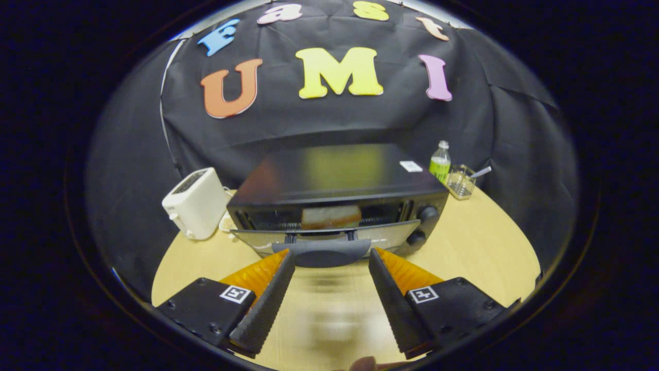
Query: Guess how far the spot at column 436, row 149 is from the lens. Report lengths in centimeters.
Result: 69.8 cm
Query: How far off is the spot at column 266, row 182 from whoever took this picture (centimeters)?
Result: 24.1 cm
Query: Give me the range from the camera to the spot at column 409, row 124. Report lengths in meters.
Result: 0.632 m
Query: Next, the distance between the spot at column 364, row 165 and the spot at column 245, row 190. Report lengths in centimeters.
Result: 19.5 cm
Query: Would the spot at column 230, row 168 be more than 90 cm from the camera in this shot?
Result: No
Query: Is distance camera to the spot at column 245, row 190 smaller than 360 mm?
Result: Yes
